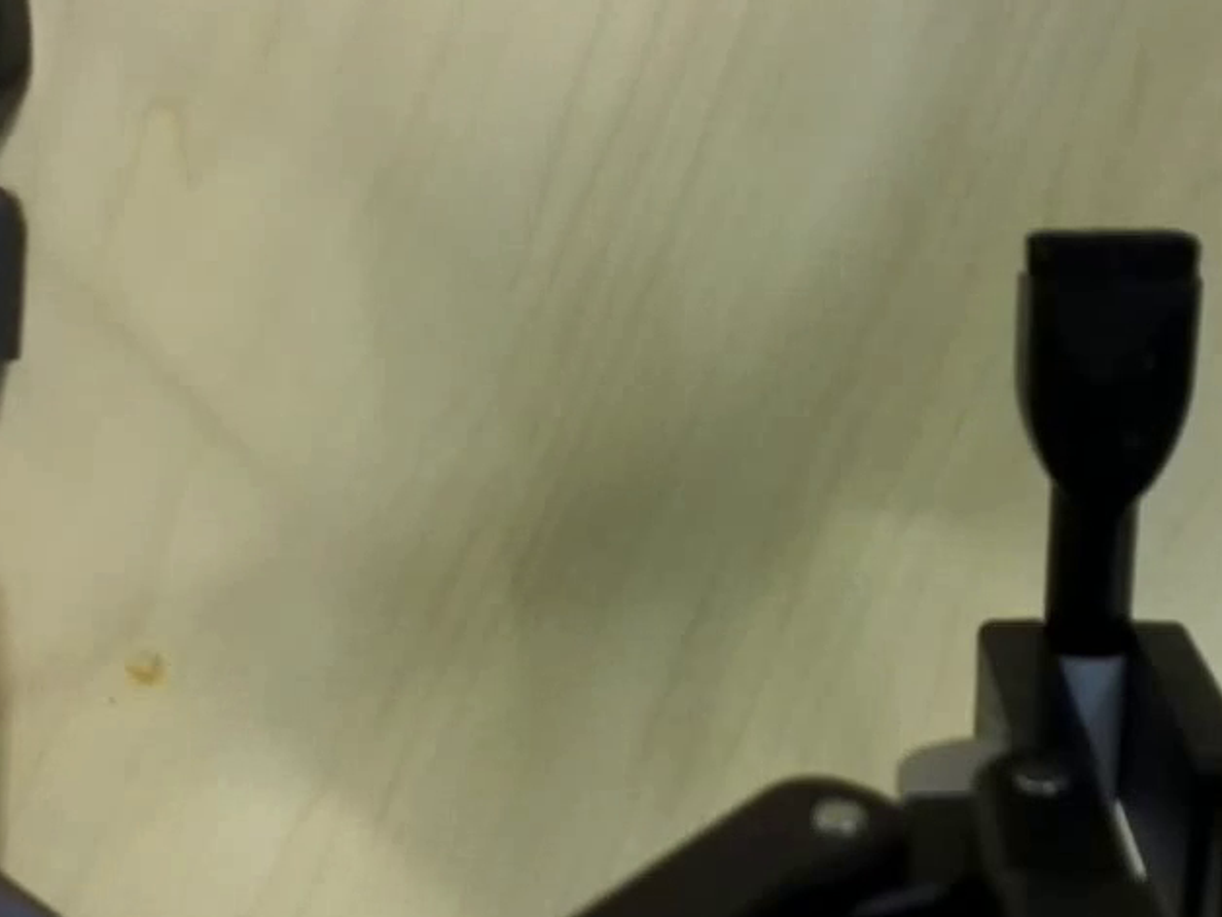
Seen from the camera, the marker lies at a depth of 16 cm.
